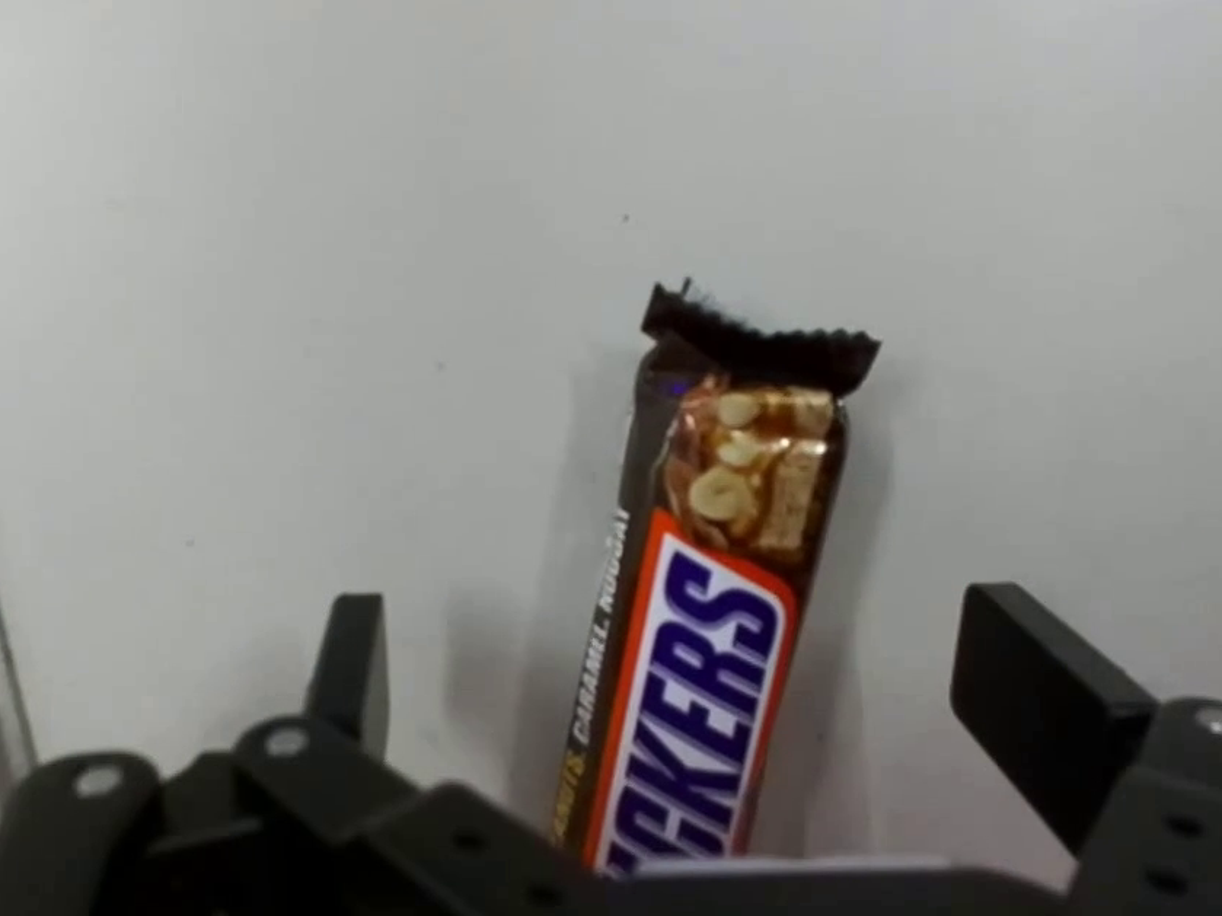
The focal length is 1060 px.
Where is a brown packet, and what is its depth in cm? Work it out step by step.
Location: (736, 421)
Endpoints: (606, 567), (799, 618)
Span in pixels = √((799 − 606)² + (618 − 567)²) = 200 px
True span ≈ 2.9 cm
Distance = focal length × true span ÷ span in pixels = 1060 × 2.9 ÷ 200 = 15.4 cm
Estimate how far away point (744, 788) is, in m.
0.162
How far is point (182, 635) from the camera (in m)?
0.179
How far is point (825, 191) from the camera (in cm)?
16.5
